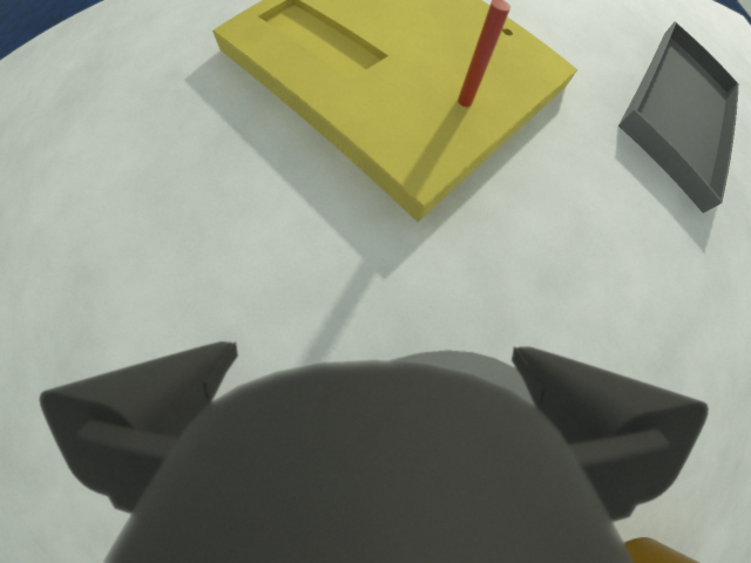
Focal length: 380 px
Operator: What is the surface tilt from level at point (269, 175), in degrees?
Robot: 0
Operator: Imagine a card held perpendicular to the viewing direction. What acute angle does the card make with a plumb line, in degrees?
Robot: 78
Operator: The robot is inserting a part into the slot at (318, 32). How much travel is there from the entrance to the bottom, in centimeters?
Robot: 0.7
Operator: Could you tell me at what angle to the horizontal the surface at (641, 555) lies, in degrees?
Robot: 90
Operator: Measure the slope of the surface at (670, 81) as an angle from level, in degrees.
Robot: 0
